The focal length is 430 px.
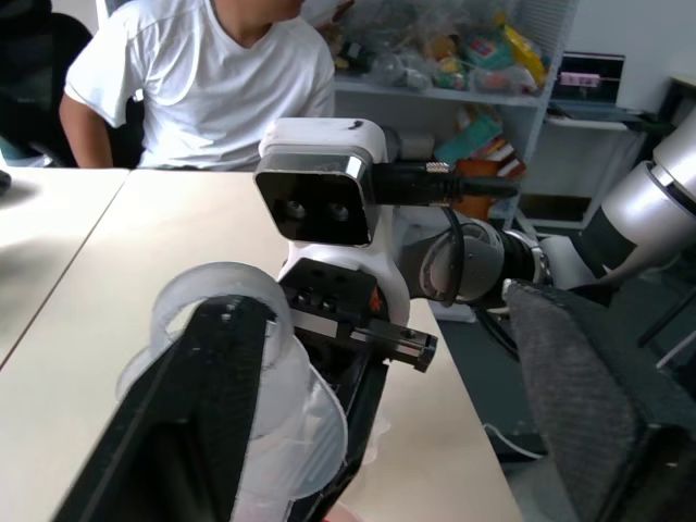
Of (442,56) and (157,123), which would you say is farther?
(442,56)

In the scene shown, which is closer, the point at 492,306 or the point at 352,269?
the point at 352,269

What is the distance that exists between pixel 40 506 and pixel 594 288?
0.403 metres

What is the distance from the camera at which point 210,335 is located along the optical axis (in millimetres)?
75

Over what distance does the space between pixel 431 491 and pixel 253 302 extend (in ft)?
0.852

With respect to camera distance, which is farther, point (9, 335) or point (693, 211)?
point (9, 335)

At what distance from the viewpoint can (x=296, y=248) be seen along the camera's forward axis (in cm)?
19.5

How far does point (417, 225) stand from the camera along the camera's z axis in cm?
26.3

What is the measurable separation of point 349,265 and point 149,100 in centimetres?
93.8

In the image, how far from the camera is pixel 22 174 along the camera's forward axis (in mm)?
605

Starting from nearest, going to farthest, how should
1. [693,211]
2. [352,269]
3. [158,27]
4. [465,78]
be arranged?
[352,269]
[693,211]
[158,27]
[465,78]

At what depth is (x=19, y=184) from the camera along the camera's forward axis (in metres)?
0.581

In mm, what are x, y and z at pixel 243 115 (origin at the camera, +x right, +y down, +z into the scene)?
(-237, -332, 947)

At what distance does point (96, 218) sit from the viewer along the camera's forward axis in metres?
0.531

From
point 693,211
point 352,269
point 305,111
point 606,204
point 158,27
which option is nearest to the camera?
point 352,269

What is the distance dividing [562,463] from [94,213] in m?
0.599

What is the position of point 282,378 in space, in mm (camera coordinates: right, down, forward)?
(-16, 27, 101)

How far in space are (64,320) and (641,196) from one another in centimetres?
48.0

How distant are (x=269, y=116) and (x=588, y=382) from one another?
983mm

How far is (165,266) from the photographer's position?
1.530 feet

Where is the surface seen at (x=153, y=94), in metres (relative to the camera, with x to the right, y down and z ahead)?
(-0.422, -0.369, 0.911)

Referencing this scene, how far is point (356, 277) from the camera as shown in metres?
0.173

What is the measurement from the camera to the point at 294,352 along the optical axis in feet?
0.336
